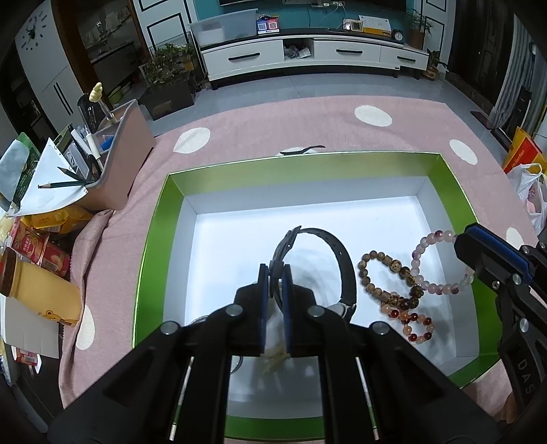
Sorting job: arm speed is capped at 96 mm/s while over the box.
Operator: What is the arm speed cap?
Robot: 96 mm/s
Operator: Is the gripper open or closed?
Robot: Closed
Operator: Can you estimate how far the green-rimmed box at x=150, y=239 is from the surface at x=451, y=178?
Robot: 27.1 cm
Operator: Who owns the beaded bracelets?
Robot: Unknown
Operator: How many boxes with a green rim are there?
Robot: One
